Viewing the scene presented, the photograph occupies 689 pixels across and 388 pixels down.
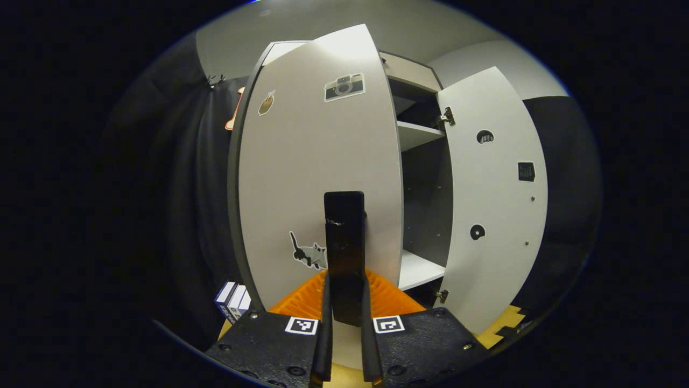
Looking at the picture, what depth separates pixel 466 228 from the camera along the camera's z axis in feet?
1.03

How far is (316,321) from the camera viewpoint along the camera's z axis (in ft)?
0.21

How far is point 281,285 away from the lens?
0.20 meters

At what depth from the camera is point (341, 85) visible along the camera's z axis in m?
0.16

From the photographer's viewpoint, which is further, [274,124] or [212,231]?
[212,231]

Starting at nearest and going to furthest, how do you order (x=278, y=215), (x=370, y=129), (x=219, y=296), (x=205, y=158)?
(x=370, y=129)
(x=278, y=215)
(x=219, y=296)
(x=205, y=158)

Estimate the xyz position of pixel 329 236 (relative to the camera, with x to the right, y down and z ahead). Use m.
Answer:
(-0.010, 0.032, 0.121)

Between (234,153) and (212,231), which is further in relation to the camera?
(212,231)

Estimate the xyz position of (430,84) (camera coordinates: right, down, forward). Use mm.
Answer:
(244, -353, 333)

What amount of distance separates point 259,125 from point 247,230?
17.6 centimetres

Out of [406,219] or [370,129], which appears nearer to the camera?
[370,129]

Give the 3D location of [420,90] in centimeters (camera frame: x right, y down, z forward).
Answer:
(21.1, -33.0, 35.1)

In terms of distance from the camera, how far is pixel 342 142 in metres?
0.16

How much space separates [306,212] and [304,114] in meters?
0.13

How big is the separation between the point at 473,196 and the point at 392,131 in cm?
28.9

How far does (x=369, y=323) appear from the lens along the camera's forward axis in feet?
0.21

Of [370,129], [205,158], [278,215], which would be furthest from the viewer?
[205,158]

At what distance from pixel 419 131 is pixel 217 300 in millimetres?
741

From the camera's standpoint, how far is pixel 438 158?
41.0 cm

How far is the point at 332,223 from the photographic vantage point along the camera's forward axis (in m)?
0.12

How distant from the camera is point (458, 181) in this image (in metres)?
0.34

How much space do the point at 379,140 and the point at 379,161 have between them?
0.94 inches

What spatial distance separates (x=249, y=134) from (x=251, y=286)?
28.1 cm
